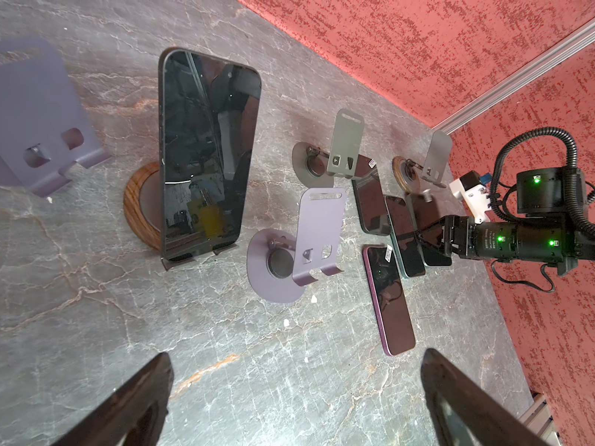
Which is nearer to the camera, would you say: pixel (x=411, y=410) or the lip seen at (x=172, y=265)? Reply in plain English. Pretty sure it's the lip seen at (x=172, y=265).
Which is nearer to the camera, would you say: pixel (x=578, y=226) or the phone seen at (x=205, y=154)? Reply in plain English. Pretty sure it's the phone seen at (x=205, y=154).
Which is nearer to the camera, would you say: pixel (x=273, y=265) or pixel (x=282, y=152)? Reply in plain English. Pretty sure it's pixel (x=273, y=265).
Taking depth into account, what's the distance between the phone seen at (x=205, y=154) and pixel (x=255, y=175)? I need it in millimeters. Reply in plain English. Best guess: 141 mm.
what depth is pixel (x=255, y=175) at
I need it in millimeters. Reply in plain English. Pixel (x=255, y=175) sits about 324 mm away.
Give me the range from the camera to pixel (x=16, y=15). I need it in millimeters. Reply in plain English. I'd estimate 227 mm.
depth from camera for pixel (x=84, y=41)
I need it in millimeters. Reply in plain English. Approximately 255 mm.
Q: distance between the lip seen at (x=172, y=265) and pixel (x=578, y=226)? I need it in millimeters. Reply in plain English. roughly 472 mm
